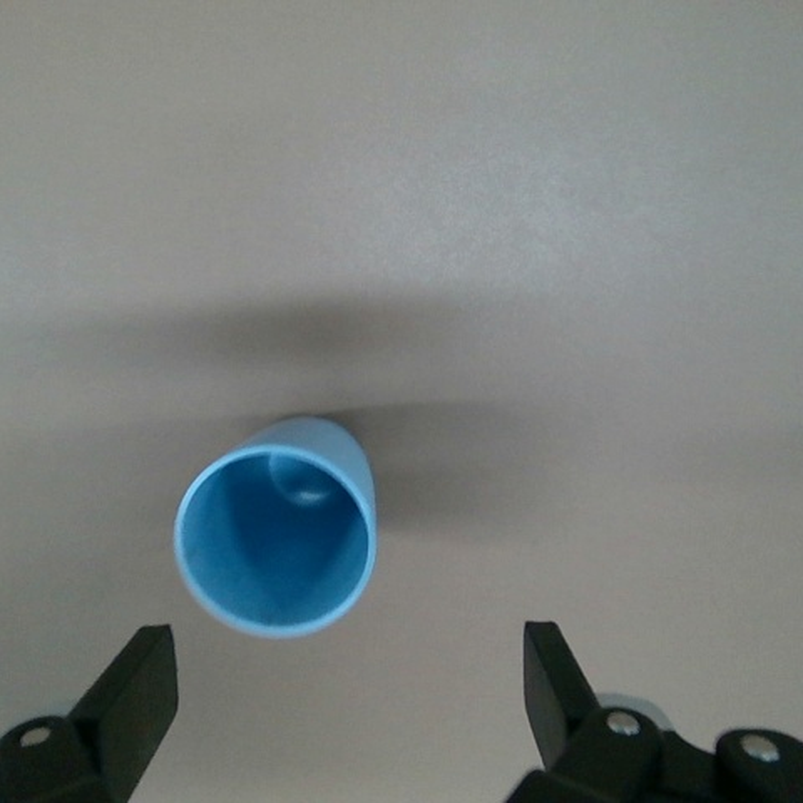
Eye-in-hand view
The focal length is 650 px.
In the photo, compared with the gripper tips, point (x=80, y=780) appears lower.
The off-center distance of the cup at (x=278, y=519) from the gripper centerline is 46 millimetres left.
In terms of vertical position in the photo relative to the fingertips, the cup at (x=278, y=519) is further up.
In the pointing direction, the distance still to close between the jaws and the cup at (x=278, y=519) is 171 millimetres.
